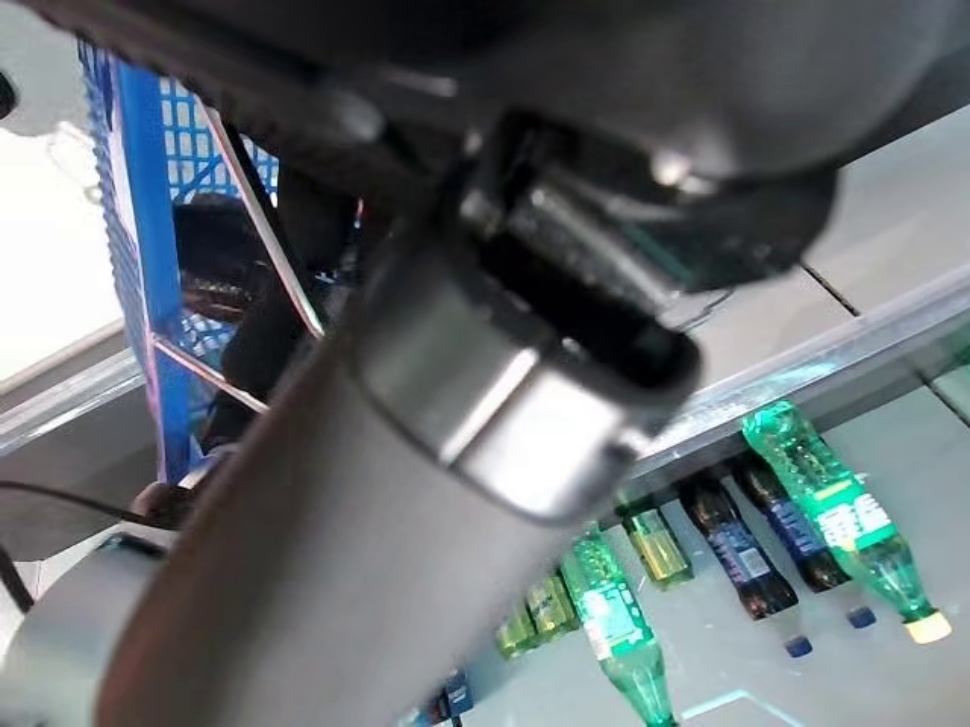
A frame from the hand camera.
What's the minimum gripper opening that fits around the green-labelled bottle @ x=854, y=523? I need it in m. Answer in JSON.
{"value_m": 0.055}
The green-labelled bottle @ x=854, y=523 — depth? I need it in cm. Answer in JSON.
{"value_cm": 39.3}
